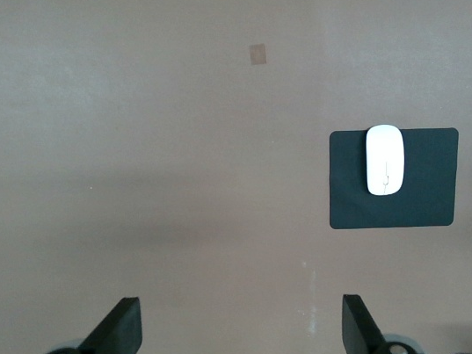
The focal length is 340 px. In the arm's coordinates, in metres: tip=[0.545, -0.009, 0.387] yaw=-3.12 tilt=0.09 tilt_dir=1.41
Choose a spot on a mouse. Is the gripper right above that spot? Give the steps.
Mouse: pixel (383, 138)
Going straight down, the gripper lands at: (262, 169)
Gap right in the image ≈ 0.190 m
Gap up in the image ≈ 0.047 m
Image right, in the arm's axes = (cos(yaw), sin(yaw)) = (cos(-3.12), sin(-3.12)) = (-1.000, -0.022)
Image up, in the arm's axes = (-sin(yaw), cos(yaw)) = (0.022, -1.000)
Move = gap right × image right + gap up × image up = 0.190 × (-1.000, -0.022) + 0.047 × (0.022, -1.000) = (-0.189, -0.051) m
Goal = tip + move = (0.545, -0.009) + (-0.189, -0.051) = (0.356, -0.060) m
Length of the move = √((-0.189)² + (-0.051)²) = 0.196 m
Lined up (within 0.02 m)? 0.196 ≥ 0.02, so no
